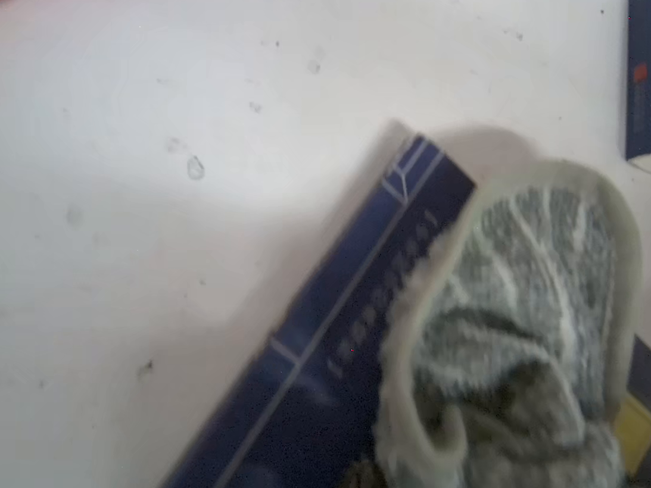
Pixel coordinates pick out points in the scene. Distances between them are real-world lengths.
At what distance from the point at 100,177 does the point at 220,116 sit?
0.032 metres

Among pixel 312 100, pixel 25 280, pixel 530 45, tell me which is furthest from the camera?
pixel 530 45

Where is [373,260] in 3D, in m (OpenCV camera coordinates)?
(0.014, 0.004, 0.108)

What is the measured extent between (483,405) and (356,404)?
0.105ft

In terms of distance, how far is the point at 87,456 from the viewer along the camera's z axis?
0.092 m

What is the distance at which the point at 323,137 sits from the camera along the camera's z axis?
0.381 feet

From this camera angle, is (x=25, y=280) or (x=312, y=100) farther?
(x=312, y=100)

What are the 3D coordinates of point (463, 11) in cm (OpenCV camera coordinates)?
(4.8, -7.5, 13.7)

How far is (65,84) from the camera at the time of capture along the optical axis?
101 mm

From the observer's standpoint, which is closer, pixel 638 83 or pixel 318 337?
pixel 318 337

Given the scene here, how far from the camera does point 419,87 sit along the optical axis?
0.417ft

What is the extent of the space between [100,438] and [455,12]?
15.4 centimetres

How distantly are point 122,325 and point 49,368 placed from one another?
0.053 ft

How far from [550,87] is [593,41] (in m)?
0.034

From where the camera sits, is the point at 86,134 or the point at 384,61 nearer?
the point at 86,134

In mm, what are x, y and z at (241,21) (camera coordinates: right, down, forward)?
(-22, -57, 115)

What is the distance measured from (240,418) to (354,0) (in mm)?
116

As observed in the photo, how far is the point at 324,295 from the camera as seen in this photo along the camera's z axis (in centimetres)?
10.4

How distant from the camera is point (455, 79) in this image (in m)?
0.131

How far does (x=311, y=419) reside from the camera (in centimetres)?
9.8

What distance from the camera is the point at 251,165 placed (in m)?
0.110

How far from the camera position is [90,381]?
3.70 inches

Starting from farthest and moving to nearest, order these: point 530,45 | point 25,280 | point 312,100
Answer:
point 530,45 → point 312,100 → point 25,280
